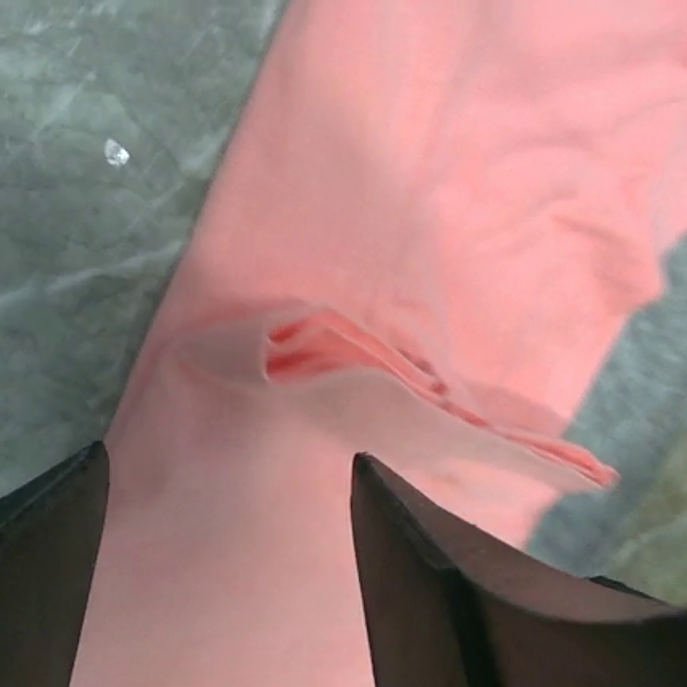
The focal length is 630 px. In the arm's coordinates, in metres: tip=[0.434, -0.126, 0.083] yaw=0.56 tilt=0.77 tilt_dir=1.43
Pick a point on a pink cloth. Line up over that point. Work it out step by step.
Pink cloth: pixel (457, 185)
Where the gripper would land: (131, 390)
Gap right in the picture ≈ 0.132 m
Gap up in the picture ≈ 0.062 m
Picture right, in the arm's axes = (cos(yaw), sin(yaw)) = (cos(0.56), sin(0.56)) = (0.847, 0.531)
Picture up, in the arm's axes = (-sin(yaw), cos(yaw)) = (-0.531, 0.847)
Move = gap right × picture right + gap up × picture up = 0.132 × (0.847, 0.531) + 0.062 × (-0.531, 0.847) = (0.079, 0.123) m
New position = tip + move = (0.434, -0.126) + (0.079, 0.123) = (0.513, -0.003) m
Length of the move = √(0.079² + 0.123²) = 0.146 m
Lined up before the move (within 0.02 m)? 0.146 ≥ 0.02, so no
